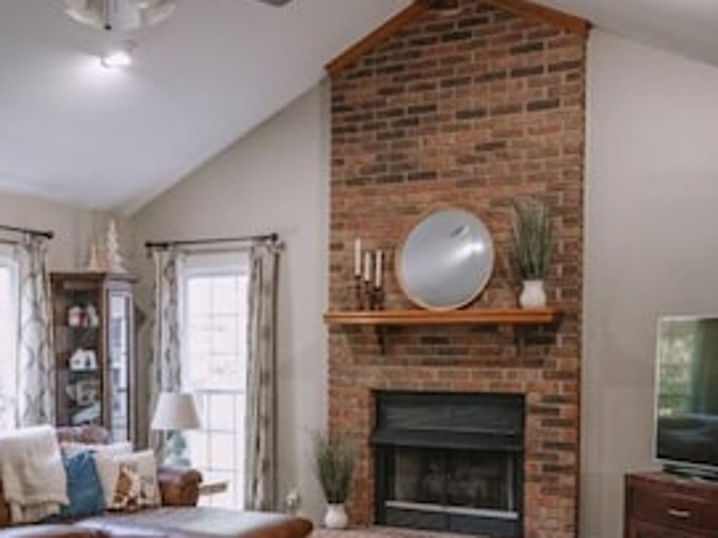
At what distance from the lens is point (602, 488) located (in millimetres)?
5393

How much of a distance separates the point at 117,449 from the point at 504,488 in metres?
2.48

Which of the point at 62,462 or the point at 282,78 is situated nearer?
the point at 62,462

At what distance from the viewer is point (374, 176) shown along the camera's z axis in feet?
20.2

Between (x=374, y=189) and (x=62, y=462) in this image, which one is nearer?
(x=62, y=462)

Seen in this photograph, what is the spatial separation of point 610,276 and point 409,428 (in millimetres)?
1587

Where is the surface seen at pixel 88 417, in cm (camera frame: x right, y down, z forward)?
(-198, 108, 619)

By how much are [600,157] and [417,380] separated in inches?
69.7

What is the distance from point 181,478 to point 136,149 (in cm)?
240

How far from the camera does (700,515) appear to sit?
4.38 m

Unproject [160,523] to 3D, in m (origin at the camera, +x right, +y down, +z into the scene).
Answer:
(-1.05, 1.34, 4.42)

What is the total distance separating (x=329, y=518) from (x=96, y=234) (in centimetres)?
292

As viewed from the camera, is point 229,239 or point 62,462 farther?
point 229,239

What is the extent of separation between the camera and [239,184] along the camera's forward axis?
663 cm

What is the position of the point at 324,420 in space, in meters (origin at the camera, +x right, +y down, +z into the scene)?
(-0.25, 1.09, 6.18)

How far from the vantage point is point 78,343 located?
246 inches

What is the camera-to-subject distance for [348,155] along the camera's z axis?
6.24 meters

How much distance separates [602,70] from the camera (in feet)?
18.4

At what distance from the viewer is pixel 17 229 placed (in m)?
6.06

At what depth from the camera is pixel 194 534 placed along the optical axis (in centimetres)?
416

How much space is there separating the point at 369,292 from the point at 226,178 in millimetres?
1563
